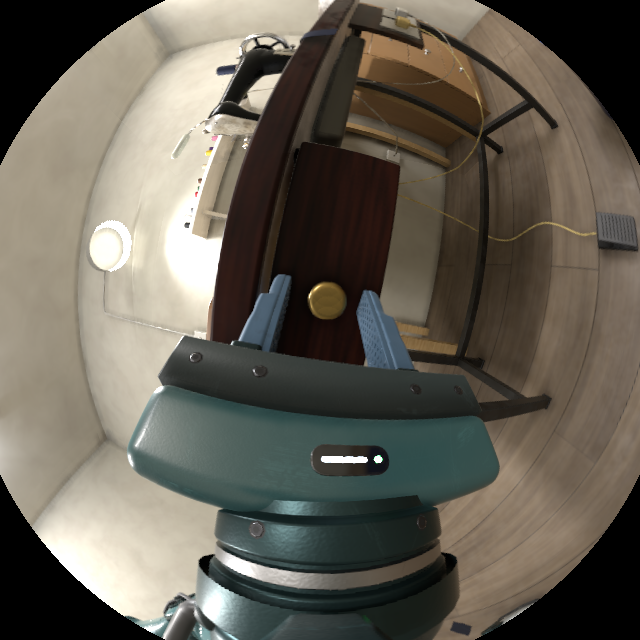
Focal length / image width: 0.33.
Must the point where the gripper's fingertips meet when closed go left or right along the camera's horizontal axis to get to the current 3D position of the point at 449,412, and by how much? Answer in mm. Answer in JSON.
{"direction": "right", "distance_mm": 39}

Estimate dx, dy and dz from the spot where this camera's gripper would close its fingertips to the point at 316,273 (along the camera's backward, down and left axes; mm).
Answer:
(-5, -17, 7)

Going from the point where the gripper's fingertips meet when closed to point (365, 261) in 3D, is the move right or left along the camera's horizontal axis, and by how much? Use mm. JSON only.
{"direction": "right", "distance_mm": 31}

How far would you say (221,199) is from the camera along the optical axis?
899mm

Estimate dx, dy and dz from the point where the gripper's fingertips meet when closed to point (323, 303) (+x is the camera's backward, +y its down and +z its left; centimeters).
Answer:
(1.2, 0.7, 0.2)

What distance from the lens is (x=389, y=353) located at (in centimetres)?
9.8

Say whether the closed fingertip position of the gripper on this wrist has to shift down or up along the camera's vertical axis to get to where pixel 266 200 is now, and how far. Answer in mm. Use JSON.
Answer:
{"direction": "up", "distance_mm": 62}

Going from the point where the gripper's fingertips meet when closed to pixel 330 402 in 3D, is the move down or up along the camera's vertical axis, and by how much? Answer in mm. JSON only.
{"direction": "down", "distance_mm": 40}

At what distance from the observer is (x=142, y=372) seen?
104.7cm

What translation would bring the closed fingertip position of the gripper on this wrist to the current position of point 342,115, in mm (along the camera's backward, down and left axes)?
(-54, -275, -28)

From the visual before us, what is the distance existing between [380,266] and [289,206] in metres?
0.084

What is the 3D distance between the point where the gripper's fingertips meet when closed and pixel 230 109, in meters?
0.420

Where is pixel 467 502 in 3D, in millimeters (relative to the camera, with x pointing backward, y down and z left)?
(-449, 678, -548)

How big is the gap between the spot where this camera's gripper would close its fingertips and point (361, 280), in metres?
0.032

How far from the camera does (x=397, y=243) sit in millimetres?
1009

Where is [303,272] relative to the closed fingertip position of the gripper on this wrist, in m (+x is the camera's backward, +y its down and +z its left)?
(-0.005, -0.017, 0.016)

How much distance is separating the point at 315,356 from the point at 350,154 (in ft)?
0.561

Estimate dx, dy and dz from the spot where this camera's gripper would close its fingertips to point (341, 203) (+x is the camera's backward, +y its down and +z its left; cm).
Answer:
(0.4, -7.1, -1.3)

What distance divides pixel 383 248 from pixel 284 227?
0.078 meters

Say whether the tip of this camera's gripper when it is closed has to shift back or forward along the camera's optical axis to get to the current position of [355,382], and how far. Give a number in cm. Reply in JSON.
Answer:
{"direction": "back", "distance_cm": 8.9}
